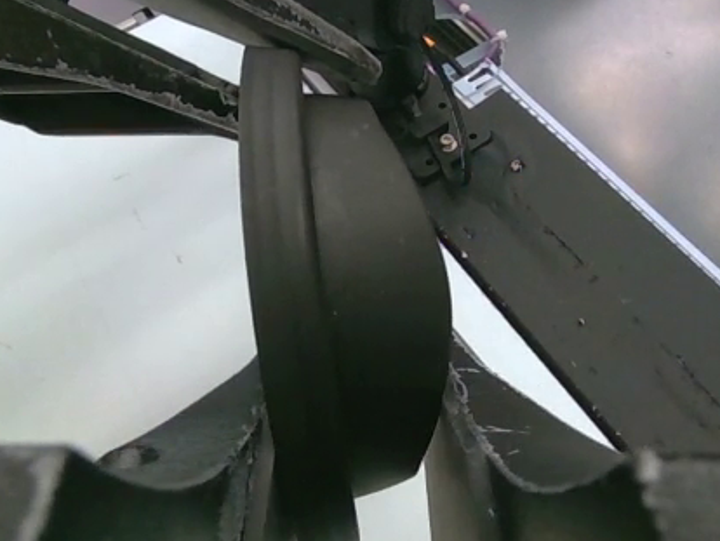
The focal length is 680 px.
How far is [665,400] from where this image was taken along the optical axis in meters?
0.40

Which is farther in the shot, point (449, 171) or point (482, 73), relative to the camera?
point (482, 73)

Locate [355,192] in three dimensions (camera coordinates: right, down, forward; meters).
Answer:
(-0.001, -0.011, 0.097)

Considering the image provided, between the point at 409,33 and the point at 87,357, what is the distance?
0.31 m

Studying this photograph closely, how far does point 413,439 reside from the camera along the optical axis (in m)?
0.10

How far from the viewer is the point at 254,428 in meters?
0.09

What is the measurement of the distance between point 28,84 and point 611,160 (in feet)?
1.45

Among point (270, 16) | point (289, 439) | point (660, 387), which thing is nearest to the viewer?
point (289, 439)

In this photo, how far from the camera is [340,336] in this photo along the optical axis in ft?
0.30

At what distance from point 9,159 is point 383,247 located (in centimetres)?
58.8

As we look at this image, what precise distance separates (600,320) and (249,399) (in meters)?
0.37

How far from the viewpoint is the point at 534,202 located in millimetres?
480

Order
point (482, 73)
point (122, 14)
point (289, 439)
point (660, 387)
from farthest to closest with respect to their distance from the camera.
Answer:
point (122, 14), point (482, 73), point (660, 387), point (289, 439)

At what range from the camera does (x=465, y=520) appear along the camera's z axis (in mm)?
75

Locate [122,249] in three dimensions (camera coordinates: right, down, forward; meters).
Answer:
(-0.181, -0.016, 0.522)

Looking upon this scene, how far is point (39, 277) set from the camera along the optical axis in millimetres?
521

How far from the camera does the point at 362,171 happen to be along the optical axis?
10.0 centimetres

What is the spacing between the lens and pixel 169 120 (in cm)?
13.6

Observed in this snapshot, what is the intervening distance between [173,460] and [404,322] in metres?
0.04

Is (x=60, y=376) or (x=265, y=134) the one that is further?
(x=60, y=376)

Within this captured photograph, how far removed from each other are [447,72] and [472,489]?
0.53 meters

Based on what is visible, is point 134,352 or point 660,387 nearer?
point 660,387

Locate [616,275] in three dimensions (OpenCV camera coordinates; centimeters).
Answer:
(16.9, 0.3, 44.4)
